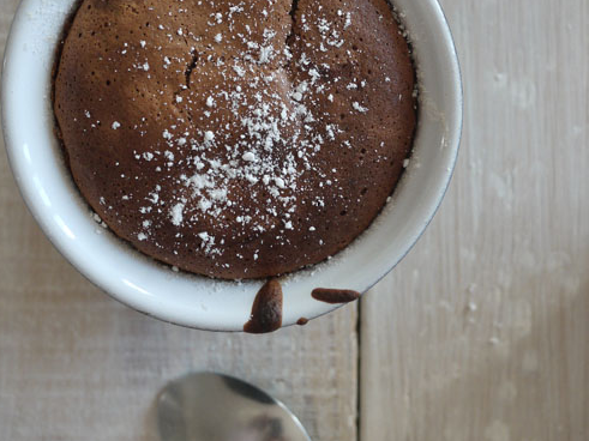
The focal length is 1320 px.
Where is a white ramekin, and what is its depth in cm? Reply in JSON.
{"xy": [44, 143], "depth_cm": 27.8}
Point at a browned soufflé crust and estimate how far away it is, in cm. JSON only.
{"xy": [234, 97], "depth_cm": 26.9}
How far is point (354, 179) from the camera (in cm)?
27.6
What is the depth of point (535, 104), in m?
0.32
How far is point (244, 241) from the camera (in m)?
0.27
